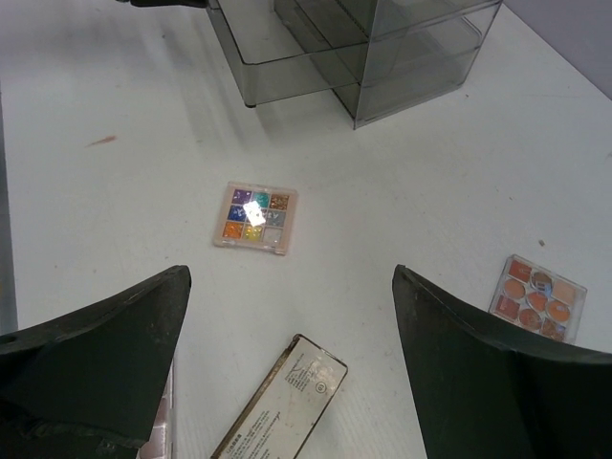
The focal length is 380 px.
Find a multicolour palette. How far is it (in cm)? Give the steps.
Pixel: (255, 218)
Opposite edges: (220, 213), (291, 222)
Apparent size = √((291 - 220)² + (222 - 213)²) = 72 px
Actual size ≈ 7.2 cm
Distance = focal length × actual size / apparent size = 380 × 7.2 / 72 = 38.0 cm
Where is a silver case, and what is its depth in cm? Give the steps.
Pixel: (282, 402)
Opposite edges: (254, 394), (310, 433)
Apparent size = √((310 - 254)² + (433 - 394)²) = 68 px
Actual size ≈ 5.1 cm
Distance = focal length × actual size / apparent size = 380 × 5.1 / 68 = 28.5 cm
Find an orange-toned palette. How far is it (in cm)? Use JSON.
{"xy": [538, 298], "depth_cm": 33.7}
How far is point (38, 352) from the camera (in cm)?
6.8
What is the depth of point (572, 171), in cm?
41.4
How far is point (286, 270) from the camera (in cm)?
35.1
